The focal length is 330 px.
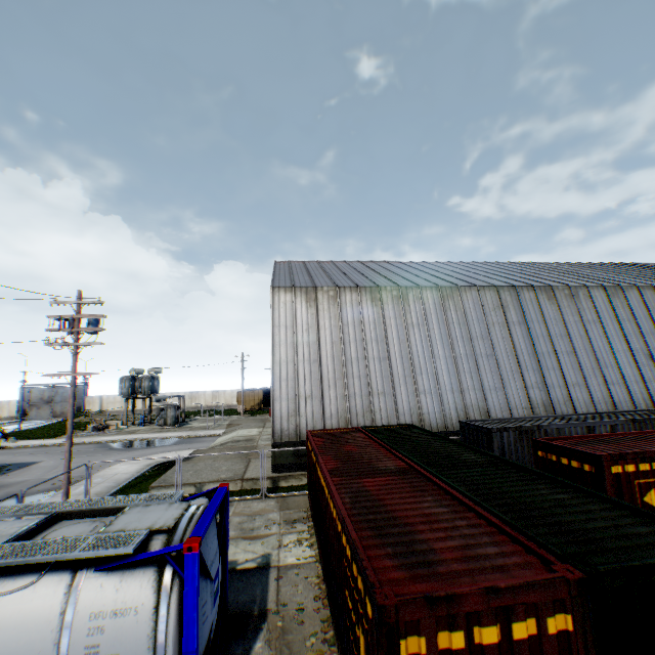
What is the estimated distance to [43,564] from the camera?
17.2 feet

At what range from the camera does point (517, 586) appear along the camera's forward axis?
3.84 m

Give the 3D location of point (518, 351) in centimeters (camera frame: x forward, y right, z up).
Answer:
(2177, 1269, -160)

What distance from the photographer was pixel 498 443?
14.1 meters

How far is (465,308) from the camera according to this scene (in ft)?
73.9

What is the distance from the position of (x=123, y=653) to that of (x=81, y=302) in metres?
14.7

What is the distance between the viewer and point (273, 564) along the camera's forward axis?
32.2 ft

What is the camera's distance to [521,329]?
2244 cm

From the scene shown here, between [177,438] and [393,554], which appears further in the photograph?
[177,438]

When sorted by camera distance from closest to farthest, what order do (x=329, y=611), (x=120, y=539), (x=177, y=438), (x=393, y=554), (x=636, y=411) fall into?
(x=393, y=554) → (x=120, y=539) → (x=329, y=611) → (x=636, y=411) → (x=177, y=438)

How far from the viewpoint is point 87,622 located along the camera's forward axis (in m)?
4.85

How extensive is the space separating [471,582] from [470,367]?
60.9ft

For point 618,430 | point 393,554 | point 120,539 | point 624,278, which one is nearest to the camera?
point 393,554

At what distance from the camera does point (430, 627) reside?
365cm

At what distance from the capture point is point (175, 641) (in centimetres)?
493

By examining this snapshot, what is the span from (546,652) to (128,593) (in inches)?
226

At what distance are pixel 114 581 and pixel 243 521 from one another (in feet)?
28.1

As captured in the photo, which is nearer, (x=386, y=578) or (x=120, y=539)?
(x=386, y=578)

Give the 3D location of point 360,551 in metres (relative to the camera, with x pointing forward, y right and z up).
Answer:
(4.70, 0.48, -3.21)

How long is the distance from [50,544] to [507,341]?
929 inches

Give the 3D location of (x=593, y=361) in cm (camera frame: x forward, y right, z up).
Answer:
(2212, 1794, -232)

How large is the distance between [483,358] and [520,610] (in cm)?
1920

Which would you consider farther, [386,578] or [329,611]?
[329,611]
